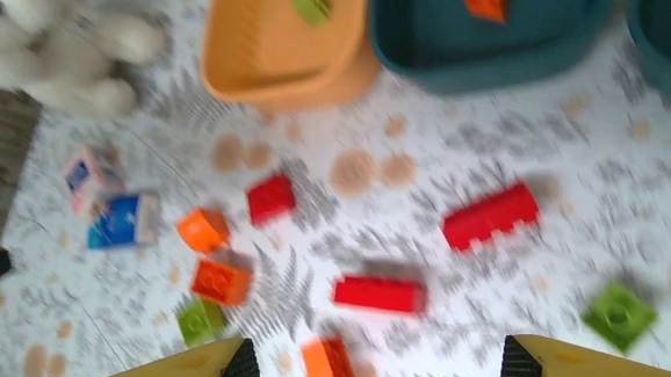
Suppose the small green brick located at (618,316) gets towed away from the orange brick located at (221,283). Which side of the small green brick located at (618,316) is at the back, right or left?
Answer: left
If you moved straight from the lens to each object at the same pace, which trip, to the orange brick located at (221,283) or the small green brick located at (618,316), would be quicker?
Answer: the small green brick
After rotating the image a quarter turn to the right, would the orange brick located at (221,283) sit below or above the small green brick located at (618,316)?
Answer: above
